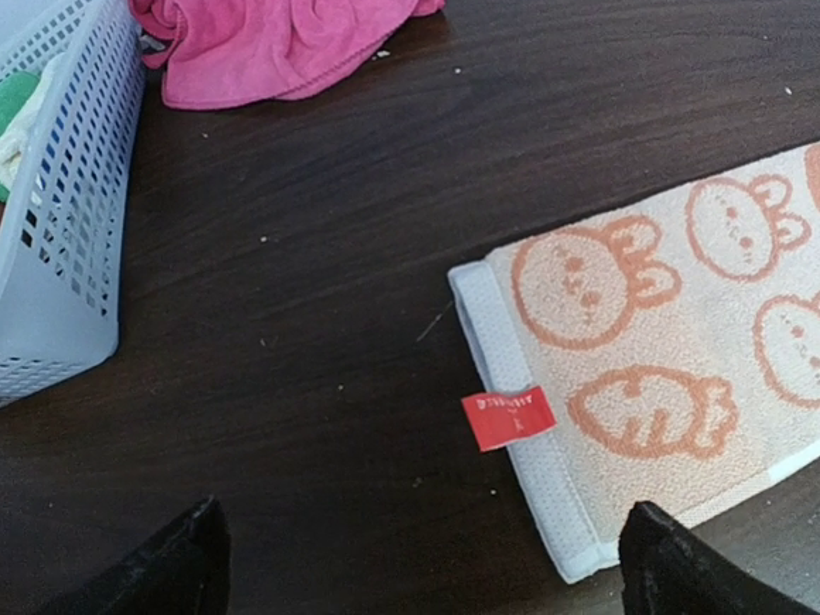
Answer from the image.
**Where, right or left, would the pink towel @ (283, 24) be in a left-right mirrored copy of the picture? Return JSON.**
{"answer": "right"}

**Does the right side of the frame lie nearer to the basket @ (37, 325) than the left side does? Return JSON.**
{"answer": "no"}

